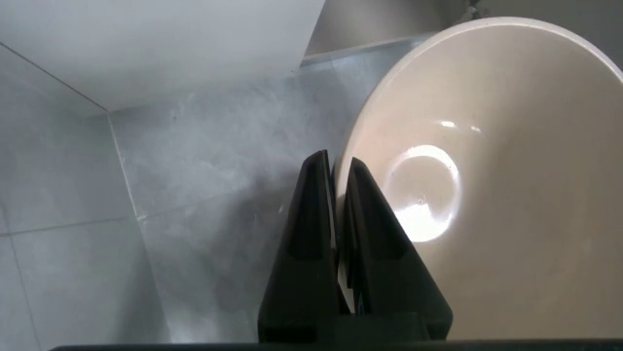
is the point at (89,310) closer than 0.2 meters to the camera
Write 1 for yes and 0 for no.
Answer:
0
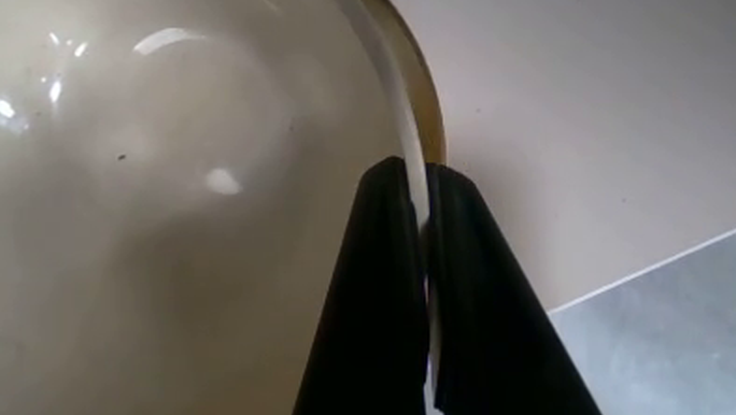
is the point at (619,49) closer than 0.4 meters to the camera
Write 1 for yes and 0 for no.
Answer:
1
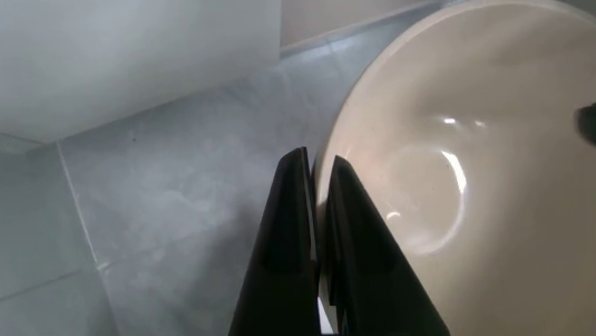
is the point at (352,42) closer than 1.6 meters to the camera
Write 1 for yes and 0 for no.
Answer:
1
